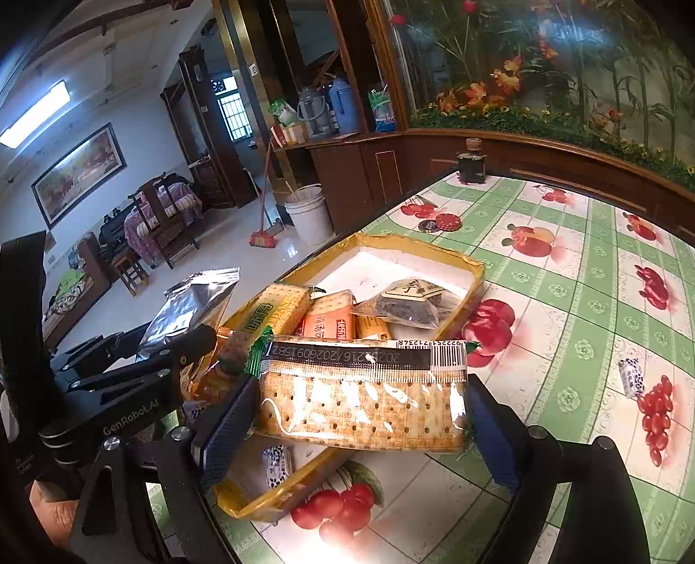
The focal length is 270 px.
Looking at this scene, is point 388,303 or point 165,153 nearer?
point 388,303

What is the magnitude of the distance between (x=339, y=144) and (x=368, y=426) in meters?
1.539

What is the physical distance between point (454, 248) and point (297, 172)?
6.301 feet

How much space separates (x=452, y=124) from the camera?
108.2cm

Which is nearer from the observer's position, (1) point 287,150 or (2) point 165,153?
(1) point 287,150

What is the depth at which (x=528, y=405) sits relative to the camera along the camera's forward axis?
0.163 meters

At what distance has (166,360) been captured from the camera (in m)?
0.120

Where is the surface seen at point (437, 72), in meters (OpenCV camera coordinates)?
(0.418, -1.028, 0.982)

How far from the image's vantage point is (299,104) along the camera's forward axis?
141.7cm

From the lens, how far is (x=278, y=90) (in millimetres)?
1643

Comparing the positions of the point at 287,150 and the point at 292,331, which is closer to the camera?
the point at 292,331

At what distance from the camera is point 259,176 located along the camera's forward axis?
3.540 metres

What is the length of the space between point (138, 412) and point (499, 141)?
1.317m

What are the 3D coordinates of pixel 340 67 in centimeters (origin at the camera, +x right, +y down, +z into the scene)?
(-5.9, -141.5, 139.1)

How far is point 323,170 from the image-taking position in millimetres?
1623

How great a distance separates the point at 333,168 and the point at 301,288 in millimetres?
1479

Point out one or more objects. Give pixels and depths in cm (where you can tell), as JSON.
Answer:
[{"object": "small leopard-print candy", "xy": [277, 466], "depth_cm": 16.2}, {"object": "yellow biscuit pack", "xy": [275, 311], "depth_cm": 23.5}, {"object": "clear-wrapped cracker pack", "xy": [363, 402]}, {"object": "green cherry-print cloth", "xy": [572, 306], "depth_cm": 21.6}, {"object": "dark jar", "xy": [471, 166], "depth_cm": 48.2}, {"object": "loose leopard-print candy", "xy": [631, 377]}]

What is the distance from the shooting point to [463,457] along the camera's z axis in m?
0.151
